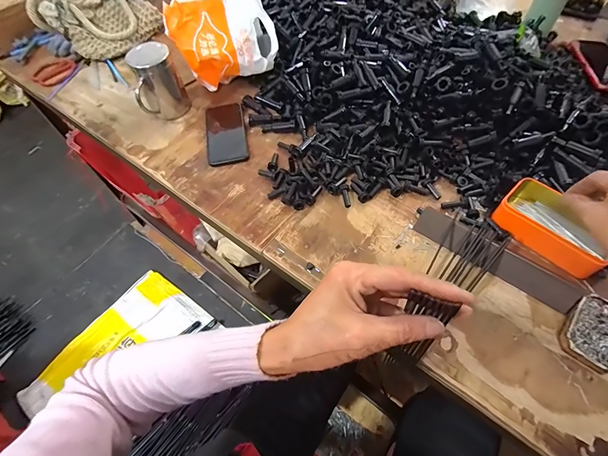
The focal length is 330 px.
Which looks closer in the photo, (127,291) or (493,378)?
(493,378)

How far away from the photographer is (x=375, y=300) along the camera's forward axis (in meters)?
0.279

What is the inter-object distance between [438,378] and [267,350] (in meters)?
0.259

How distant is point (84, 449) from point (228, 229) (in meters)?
0.311

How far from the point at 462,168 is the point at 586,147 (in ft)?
0.560

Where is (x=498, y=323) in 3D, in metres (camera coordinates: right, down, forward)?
(0.254, 0.124, 0.434)

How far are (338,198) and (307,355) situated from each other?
0.340m

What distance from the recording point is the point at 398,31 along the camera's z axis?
2.205 ft

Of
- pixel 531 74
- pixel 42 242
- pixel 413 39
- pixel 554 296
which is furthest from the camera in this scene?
pixel 42 242

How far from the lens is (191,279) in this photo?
1289mm

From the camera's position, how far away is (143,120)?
2.188 feet

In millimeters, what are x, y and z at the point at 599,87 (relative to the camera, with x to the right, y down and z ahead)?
(533, -254, 588)

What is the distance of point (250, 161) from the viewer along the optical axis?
0.601 meters

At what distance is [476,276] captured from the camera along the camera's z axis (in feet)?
1.466

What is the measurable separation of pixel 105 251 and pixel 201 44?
3.457 ft

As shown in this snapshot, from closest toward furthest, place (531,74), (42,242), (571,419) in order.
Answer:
(571,419) → (531,74) → (42,242)

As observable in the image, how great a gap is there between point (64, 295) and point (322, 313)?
54.08 inches

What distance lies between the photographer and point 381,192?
545mm

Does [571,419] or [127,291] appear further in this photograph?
[127,291]

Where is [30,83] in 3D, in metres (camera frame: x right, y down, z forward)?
(-0.626, -0.333, 0.756)

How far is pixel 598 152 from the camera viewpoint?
1.586 feet

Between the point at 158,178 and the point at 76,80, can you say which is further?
the point at 76,80

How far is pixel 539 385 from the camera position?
0.388 m
